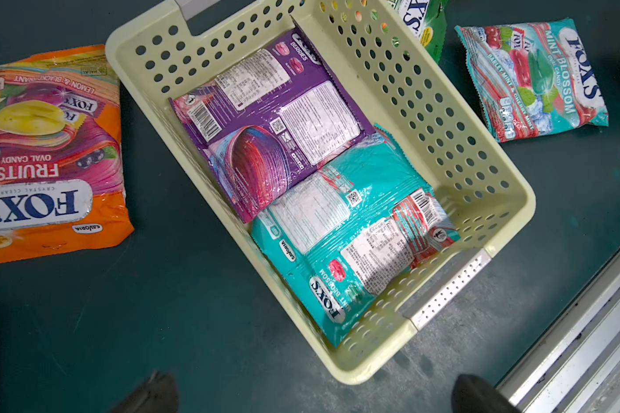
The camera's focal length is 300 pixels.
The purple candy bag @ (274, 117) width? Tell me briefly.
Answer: The purple candy bag @ (274, 117) is roughly 0.145 m across.
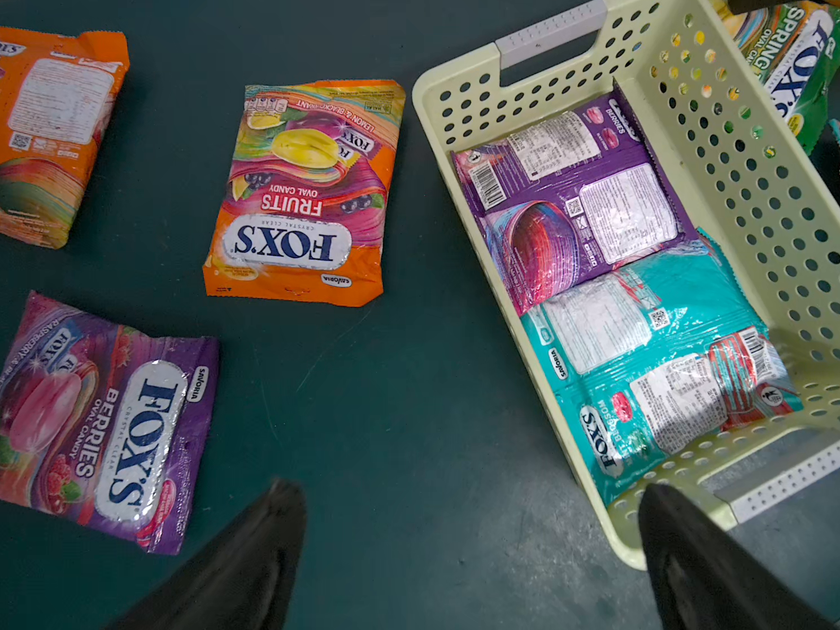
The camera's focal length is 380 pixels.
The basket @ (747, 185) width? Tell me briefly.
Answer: The basket @ (747, 185) is roughly 0.209 m across.
